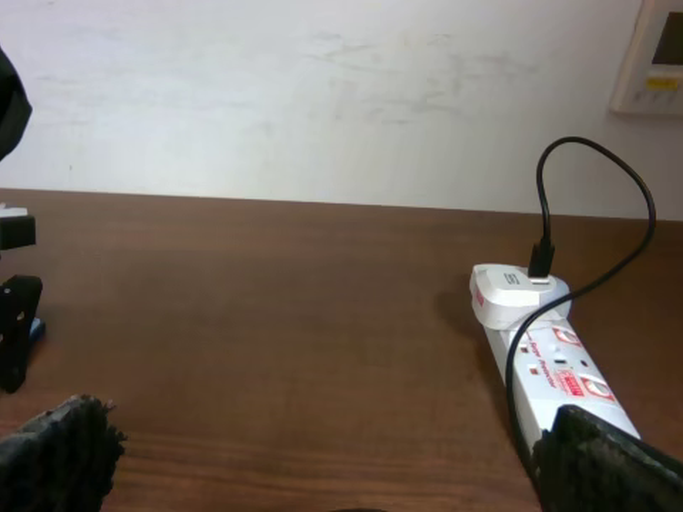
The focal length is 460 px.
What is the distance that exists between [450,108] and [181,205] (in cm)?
36.2

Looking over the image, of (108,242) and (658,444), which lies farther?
(108,242)

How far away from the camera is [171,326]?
1.255 feet

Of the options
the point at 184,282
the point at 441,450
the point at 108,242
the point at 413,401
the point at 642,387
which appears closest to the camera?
the point at 441,450

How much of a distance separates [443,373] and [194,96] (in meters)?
0.440

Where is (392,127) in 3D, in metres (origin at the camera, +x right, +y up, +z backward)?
(0.063, 0.161, -0.577)

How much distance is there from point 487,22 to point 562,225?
0.879ft

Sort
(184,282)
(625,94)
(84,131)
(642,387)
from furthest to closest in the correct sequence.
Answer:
(84,131) → (625,94) → (184,282) → (642,387)

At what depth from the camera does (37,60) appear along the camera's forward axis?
545 mm

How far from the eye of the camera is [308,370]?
345mm

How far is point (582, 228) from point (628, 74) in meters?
0.186

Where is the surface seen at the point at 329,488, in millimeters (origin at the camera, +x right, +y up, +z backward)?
(-7, -133, -263)

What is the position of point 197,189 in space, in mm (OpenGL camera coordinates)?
(-196, 90, -623)

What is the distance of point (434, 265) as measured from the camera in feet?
1.621

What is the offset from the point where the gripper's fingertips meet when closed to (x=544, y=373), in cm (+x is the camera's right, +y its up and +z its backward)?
(14.1, -4.6, -22.3)

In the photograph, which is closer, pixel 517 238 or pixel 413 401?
pixel 413 401

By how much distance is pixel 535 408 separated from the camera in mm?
292

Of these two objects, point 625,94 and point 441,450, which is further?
point 625,94

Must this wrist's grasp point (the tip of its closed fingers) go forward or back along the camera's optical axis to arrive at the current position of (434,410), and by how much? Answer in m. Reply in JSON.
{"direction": "forward", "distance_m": 0.224}

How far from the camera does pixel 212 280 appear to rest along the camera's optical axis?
1.468ft

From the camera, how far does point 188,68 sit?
0.548 meters

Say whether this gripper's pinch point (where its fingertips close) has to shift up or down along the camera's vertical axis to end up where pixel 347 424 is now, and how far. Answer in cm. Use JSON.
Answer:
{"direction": "down", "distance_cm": 7.6}

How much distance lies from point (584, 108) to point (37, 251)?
64.6 centimetres

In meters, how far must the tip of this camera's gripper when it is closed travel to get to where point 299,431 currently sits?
0.218

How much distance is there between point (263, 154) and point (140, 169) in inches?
6.70

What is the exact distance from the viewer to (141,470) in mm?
266

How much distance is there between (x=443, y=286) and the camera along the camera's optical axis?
458 mm
